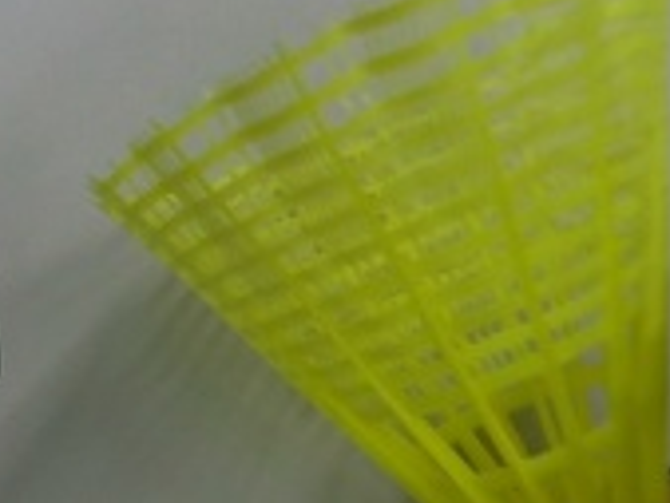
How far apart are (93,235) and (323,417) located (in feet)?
0.14

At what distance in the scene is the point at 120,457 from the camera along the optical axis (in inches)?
4.46

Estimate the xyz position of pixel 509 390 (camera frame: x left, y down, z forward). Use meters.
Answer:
(-0.017, 0.014, 0.086)

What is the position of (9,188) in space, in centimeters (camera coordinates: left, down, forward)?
(4.8, -0.9, 12.5)

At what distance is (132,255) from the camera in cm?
12.4

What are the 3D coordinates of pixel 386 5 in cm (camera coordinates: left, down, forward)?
(-0.8, -4.0, 14.1)

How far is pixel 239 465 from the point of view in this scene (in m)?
0.12

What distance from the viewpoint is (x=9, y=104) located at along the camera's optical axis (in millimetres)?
130

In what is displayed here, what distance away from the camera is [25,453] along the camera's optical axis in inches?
4.42

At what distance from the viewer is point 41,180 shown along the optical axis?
0.414 feet

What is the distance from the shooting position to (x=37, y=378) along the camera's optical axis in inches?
4.57

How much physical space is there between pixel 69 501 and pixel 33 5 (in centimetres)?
7.8

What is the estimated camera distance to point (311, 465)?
0.380 feet

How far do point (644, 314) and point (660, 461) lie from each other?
0.01 meters

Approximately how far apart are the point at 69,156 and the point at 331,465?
6.0 centimetres

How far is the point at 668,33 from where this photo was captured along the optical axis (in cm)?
13.9
